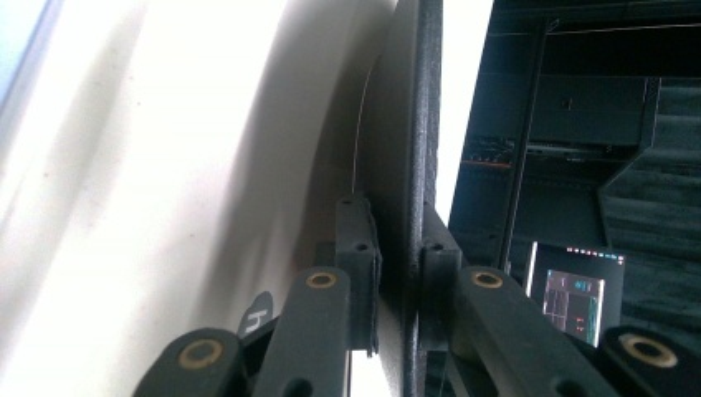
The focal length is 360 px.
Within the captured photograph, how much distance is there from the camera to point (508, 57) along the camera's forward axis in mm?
1369

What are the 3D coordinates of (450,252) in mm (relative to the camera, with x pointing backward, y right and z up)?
(-76, 21, -11)

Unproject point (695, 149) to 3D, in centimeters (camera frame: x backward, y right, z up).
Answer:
(-174.3, 168.4, 23.7)

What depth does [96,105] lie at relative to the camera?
0.067 meters

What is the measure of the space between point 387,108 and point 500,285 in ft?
0.168

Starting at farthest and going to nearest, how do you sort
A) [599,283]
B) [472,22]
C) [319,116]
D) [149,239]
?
[599,283] → [472,22] → [319,116] → [149,239]

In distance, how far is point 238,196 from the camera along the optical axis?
4.15 inches

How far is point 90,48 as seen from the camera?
0.065 m

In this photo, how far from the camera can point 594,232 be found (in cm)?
153.2

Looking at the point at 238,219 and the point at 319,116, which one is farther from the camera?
the point at 319,116

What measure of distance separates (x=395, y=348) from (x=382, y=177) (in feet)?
0.139

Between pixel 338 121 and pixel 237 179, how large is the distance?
2.25 inches

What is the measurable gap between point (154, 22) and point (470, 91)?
458 mm

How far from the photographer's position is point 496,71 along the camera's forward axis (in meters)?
1.398

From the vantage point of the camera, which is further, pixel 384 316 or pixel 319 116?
pixel 319 116

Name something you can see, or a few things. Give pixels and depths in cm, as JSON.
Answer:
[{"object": "tray", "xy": [402, 164], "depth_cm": 8.1}]

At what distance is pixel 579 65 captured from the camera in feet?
4.272

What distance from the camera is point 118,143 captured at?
7.2cm
